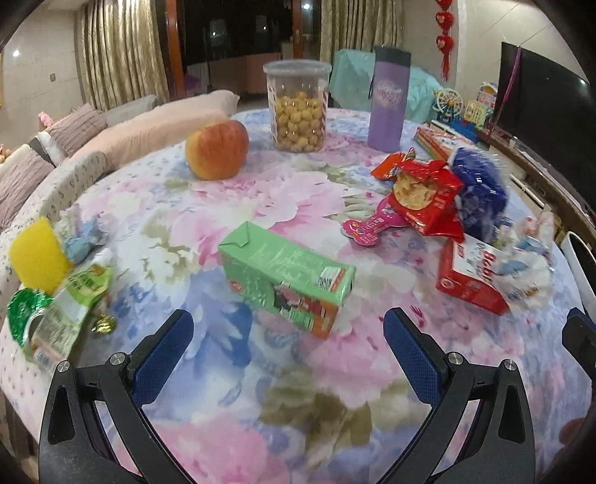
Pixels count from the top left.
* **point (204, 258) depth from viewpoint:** 0.195 metres
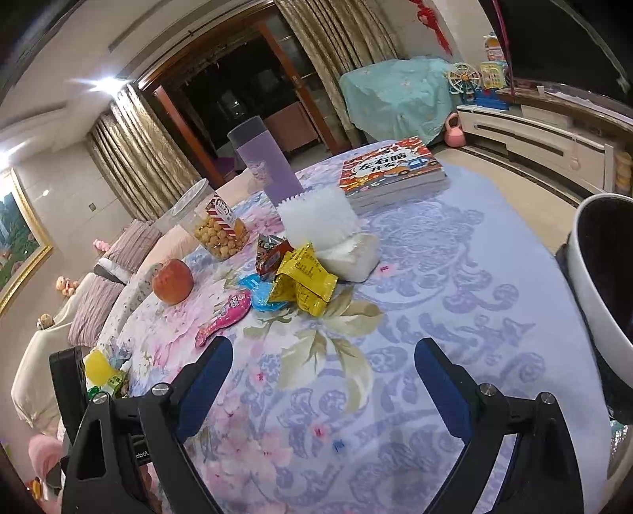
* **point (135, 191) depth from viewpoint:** 2.153 metres
